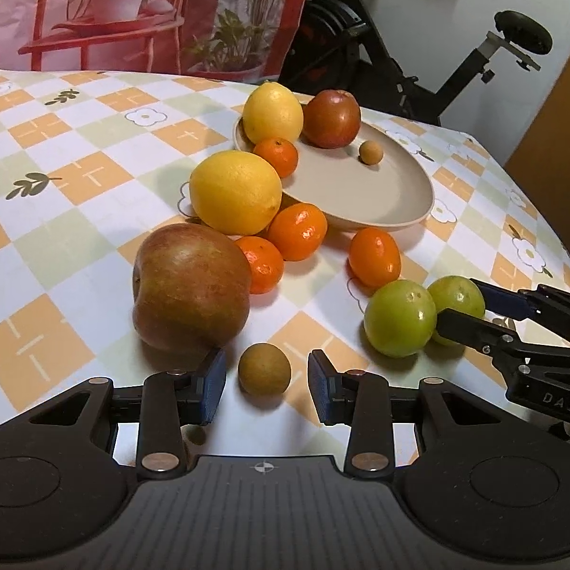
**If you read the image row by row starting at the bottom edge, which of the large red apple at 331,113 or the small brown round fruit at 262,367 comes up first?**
the small brown round fruit

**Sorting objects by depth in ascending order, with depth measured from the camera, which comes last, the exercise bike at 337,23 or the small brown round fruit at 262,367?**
the exercise bike

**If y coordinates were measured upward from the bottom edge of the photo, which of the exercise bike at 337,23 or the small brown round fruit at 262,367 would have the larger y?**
the exercise bike

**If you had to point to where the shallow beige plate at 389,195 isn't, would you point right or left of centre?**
left

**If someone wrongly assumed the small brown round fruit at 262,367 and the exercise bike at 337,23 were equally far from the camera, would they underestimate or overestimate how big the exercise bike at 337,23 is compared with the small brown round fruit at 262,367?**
underestimate

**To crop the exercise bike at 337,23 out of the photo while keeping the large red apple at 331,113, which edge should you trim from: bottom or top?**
top

